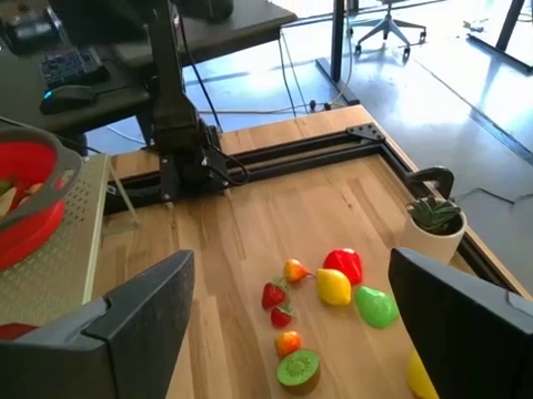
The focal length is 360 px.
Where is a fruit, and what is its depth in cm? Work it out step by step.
Pixel: (298, 367)
Edges: (277, 372), (319, 372)
Apparent size = 319 - 277 = 42 px
Actual size ≈ 4.8 cm
Distance from the camera = focal length × actual size / apparent size = 360 × 4.8 / 42 = 41.1 cm
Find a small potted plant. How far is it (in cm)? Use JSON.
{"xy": [436, 223], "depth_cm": 47.9}
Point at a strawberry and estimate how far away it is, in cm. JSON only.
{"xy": [273, 292], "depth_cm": 48.0}
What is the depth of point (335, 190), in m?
0.65
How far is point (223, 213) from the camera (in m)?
0.63
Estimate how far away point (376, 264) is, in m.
0.53
